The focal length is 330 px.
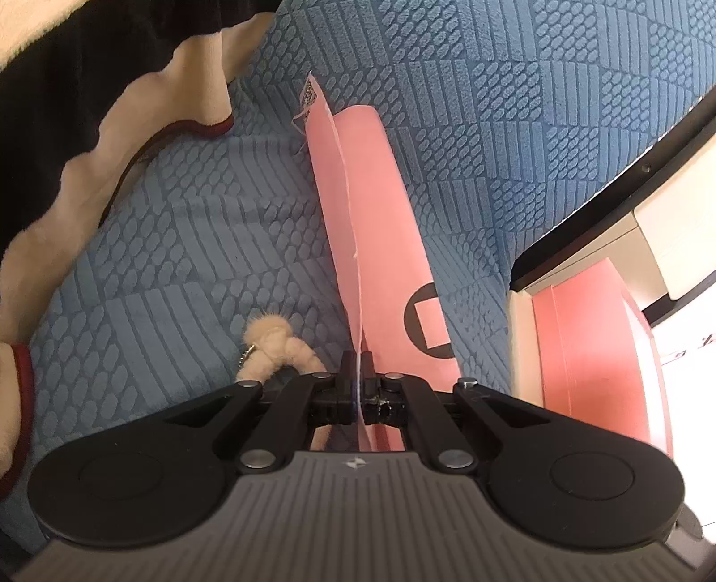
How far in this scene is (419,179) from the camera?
0.335m

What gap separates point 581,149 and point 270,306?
0.311 m

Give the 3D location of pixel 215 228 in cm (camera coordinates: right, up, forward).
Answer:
(-9.4, 2.6, 20.6)

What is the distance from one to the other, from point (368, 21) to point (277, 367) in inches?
10.52

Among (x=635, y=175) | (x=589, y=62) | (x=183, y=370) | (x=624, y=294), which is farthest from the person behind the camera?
(x=624, y=294)

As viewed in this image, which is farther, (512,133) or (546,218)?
(546,218)

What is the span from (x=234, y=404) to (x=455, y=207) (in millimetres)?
322

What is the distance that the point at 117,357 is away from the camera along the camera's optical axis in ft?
0.453

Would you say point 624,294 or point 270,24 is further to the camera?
point 624,294

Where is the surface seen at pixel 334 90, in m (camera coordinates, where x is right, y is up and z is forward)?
(-0.023, 0.161, 0.276)

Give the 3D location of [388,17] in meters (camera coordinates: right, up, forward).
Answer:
(0.023, 0.205, 0.220)

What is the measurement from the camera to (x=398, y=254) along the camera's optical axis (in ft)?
0.597

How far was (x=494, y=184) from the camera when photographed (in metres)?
0.326

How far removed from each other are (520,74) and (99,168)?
12.81 inches

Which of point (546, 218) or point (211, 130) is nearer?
point (211, 130)

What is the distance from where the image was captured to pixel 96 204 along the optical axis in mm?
162

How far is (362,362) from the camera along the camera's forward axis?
125 millimetres

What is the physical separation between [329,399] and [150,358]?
11.4cm

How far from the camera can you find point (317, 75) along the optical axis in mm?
266

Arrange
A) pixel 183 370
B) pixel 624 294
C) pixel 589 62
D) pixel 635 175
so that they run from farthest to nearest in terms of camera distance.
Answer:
pixel 624 294, pixel 635 175, pixel 589 62, pixel 183 370

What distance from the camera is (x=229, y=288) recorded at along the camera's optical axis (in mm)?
193

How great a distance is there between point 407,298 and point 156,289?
0.457ft

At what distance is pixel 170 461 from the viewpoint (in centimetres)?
5.0
